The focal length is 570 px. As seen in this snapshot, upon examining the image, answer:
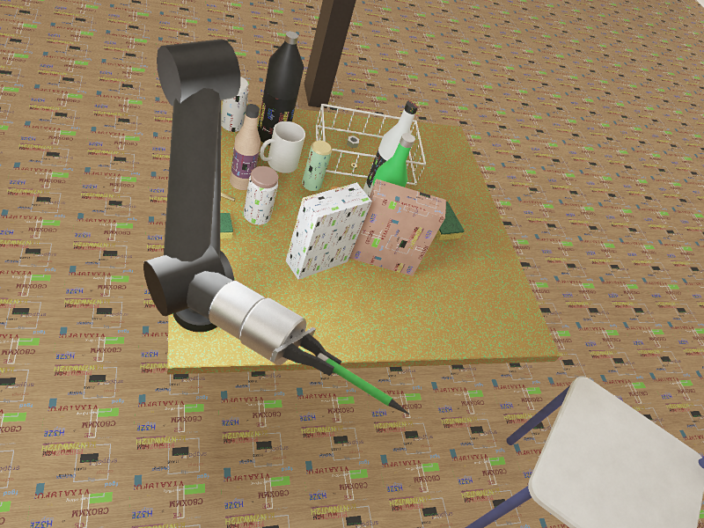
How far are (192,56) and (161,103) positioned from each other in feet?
6.610

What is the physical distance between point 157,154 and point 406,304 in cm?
154.2

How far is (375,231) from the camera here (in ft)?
4.318

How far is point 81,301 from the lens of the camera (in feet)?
6.306

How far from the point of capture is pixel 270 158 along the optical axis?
1506mm

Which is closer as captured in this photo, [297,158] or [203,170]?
[203,170]

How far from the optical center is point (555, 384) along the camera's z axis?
7.280ft

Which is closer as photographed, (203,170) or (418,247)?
(203,170)

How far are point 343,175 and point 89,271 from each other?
1.022 m

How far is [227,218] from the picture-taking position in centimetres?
134.1

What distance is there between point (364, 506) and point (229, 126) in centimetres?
118.6

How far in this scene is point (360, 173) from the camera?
160.5 centimetres

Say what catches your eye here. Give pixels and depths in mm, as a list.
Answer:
- jar (235,109): 1513 mm
- box (326,230): 1218 mm
- bottle (245,150): 1349 mm

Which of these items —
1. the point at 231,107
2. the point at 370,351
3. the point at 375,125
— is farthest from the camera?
the point at 375,125

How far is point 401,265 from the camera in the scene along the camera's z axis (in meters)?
1.391

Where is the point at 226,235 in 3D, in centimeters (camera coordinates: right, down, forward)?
(-29.1, -6.6, 132.8)

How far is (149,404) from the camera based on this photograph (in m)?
1.767

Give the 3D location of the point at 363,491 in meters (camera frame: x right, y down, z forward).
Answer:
(0.037, 0.702, 1.770)
